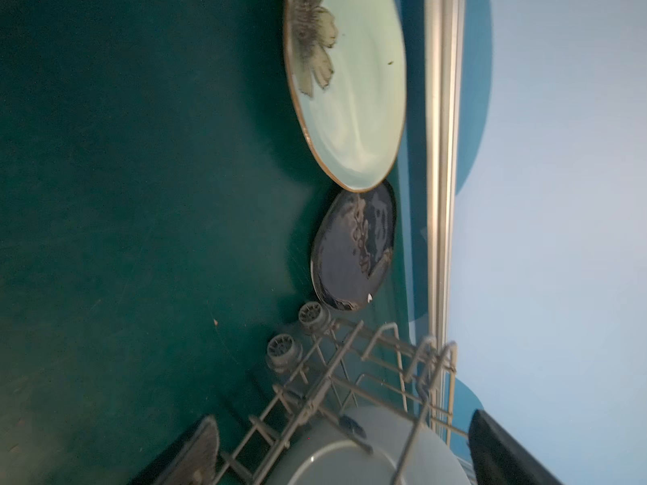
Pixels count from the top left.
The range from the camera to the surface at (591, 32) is 0.248 m.
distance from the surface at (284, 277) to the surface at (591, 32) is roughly 0.351 m
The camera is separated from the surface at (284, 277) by 0.268 m.
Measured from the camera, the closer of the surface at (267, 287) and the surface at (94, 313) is the surface at (94, 313).
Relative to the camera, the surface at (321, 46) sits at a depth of 0.251 m.
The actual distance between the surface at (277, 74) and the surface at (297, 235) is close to 0.126 m.
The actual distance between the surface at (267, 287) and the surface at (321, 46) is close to 0.203 m.
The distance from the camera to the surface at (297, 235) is 0.275 m.
